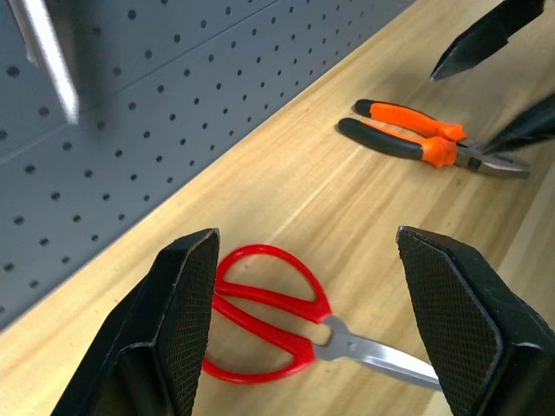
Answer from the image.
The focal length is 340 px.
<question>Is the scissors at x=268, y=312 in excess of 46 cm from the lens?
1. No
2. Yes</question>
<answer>1</answer>
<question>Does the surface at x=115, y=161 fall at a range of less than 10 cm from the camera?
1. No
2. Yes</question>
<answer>1</answer>
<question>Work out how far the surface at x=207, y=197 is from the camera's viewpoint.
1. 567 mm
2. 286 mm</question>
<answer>2</answer>
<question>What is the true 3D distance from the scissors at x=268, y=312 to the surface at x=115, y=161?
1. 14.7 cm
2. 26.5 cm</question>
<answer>1</answer>
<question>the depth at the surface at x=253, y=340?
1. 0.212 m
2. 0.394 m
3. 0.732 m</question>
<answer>1</answer>
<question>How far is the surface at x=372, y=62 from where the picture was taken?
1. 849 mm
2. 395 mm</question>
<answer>2</answer>
